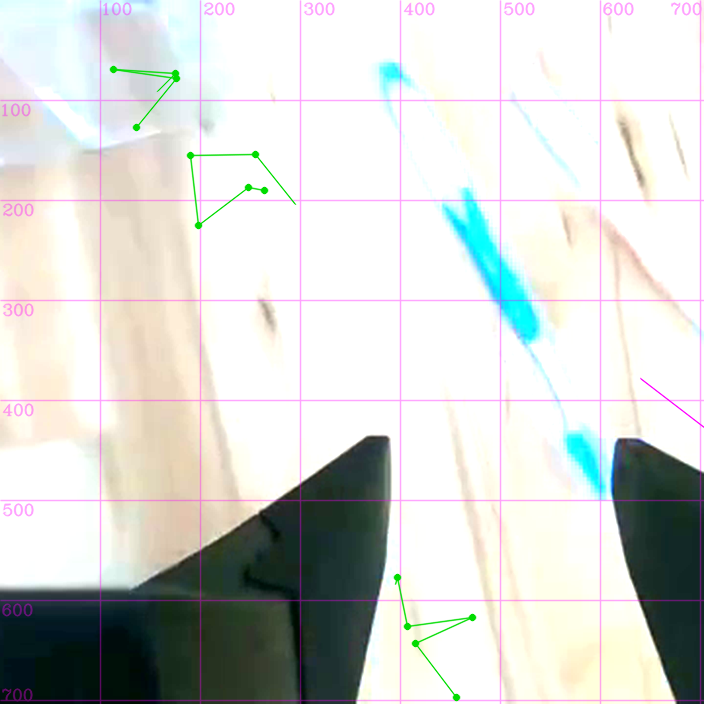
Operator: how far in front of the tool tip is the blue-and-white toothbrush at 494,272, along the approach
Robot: Close to 5.5 in.
